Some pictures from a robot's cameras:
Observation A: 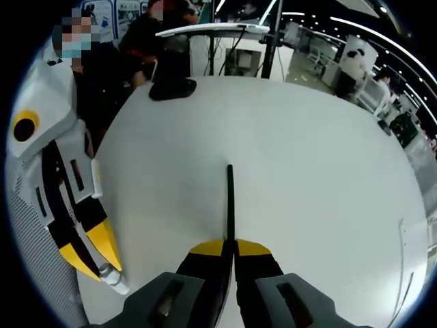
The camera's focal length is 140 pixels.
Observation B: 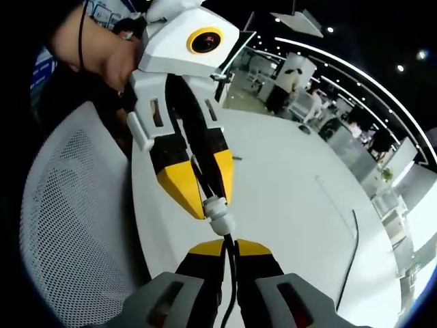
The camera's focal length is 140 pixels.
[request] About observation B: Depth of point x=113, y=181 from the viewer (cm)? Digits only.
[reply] 22.2
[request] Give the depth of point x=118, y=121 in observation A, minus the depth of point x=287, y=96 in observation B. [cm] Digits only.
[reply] -273.1
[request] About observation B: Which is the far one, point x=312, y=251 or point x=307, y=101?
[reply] point x=307, y=101
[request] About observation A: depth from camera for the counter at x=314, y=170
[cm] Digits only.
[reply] 17.3
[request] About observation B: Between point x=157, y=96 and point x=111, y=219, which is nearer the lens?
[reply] point x=157, y=96
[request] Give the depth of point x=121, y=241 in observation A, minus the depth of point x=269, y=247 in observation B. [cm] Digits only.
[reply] -13.9
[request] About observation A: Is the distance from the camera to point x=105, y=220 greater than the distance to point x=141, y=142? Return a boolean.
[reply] False
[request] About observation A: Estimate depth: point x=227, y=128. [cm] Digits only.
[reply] 20.3
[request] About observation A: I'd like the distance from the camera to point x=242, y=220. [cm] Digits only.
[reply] 13.5
